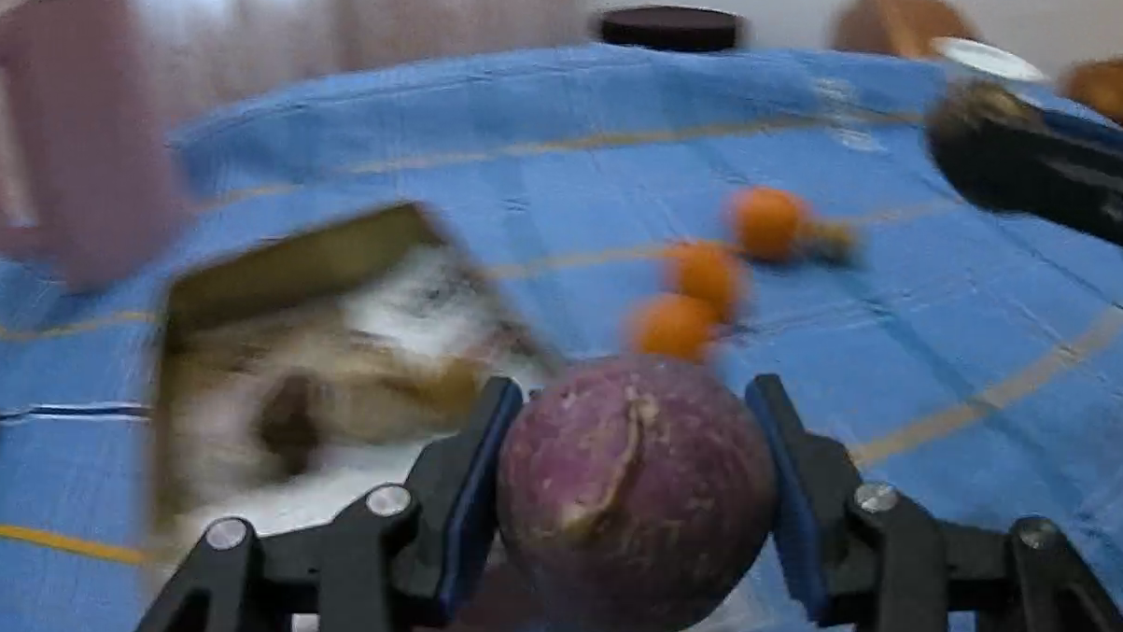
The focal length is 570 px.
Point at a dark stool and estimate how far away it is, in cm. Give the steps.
Position in the image: (687, 30)
Opposite edges: (599, 22), (740, 34)
Span in pixels = sqrt((740 - 599)**2 + (34 - 22)**2) = 142 px
Physical span ~ 53.6 cm
Distance = focal length * physical span / span in pixels = 570 * 53.6 / 142 = 215.2 cm
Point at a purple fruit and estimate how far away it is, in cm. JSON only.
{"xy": [636, 472], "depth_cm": 7.6}
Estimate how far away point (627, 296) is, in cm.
28.3
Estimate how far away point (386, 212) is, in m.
0.269
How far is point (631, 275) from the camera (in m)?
0.297
